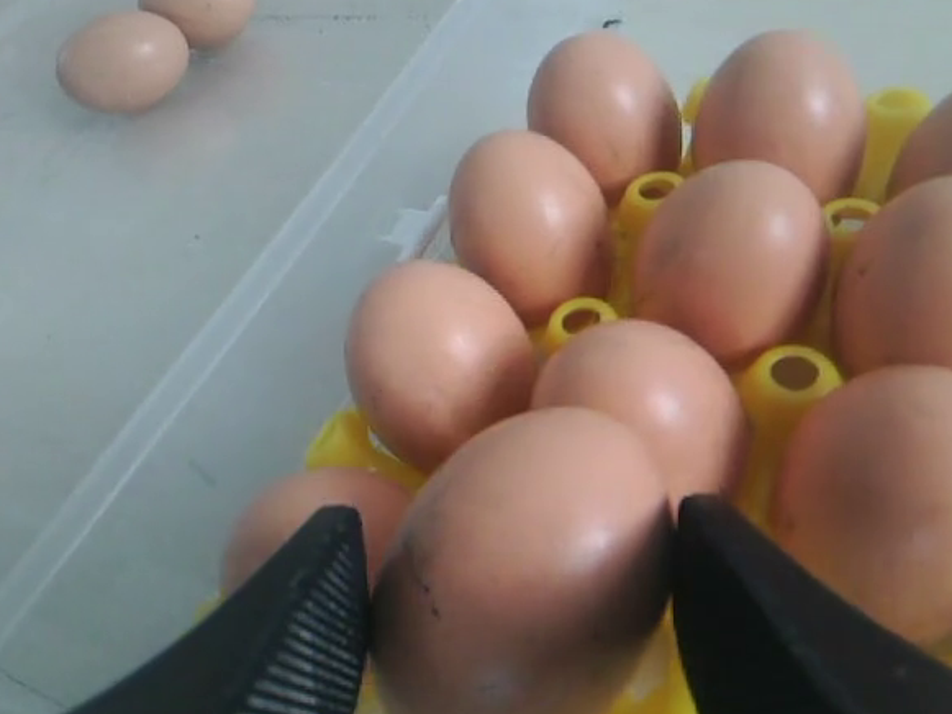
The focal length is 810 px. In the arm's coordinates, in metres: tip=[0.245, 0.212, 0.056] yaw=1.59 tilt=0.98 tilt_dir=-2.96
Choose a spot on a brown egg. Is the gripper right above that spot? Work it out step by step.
Brown egg: at (510, 632)
Going straight down, the gripper lands at: (517, 563)
Error right in the image ~ 0.002 m
Error up in the image ~ -0.013 m
Image right, in the arm's axes = (cos(yaw), sin(yaw)) = (cos(1.59), sin(1.59)) = (-0.019, 1.000)
Image up, in the arm's axes = (-sin(yaw), cos(yaw)) = (-1.000, -0.019)
Move = error right * image right + error up * image up = 0.002 * (-0.019, 1.000) + (-0.013) * (-1.000, -0.019) = (0.013, 0.002) m
Target = tip + move = (0.245, 0.212) + (0.013, 0.002) = (0.258, 0.214) m
Distance to move = sqrt(0.013**2 + 0.002**2) = 0.013 m
Lined up (within 0.02 m)? 0.013 < 0.02, so yes
